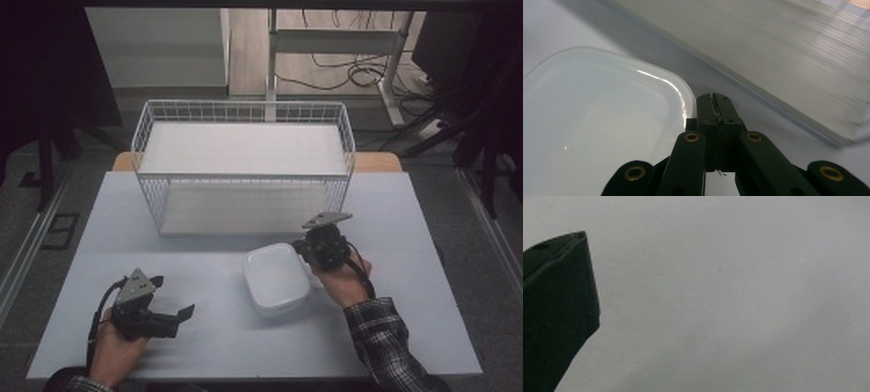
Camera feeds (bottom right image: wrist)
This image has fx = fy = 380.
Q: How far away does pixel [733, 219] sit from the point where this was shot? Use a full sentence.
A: Pixel [733, 219] appears at a camera distance of 16.9 cm.
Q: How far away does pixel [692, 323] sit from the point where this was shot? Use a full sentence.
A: Pixel [692, 323] appears at a camera distance of 14.2 cm.
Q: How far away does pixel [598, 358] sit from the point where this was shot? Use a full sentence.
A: Pixel [598, 358] appears at a camera distance of 13.6 cm.
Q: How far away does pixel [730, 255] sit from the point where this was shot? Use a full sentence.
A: Pixel [730, 255] appears at a camera distance of 15.8 cm.
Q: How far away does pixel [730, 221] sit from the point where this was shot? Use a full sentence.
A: Pixel [730, 221] appears at a camera distance of 16.8 cm.
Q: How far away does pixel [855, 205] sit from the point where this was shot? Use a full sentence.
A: Pixel [855, 205] appears at a camera distance of 17.5 cm.
